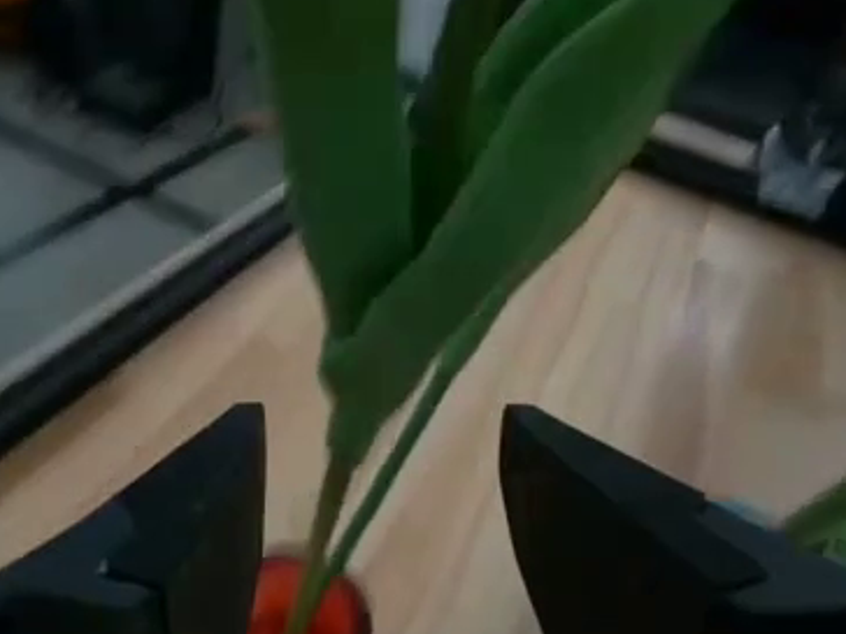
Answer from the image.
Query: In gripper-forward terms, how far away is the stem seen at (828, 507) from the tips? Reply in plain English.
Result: 87 mm or so.
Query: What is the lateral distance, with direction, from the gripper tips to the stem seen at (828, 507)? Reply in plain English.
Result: 135 mm right to line up with the stem seen at (828, 507).
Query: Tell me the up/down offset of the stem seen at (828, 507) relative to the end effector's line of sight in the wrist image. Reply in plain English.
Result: That's 71 mm down, gripper frame.
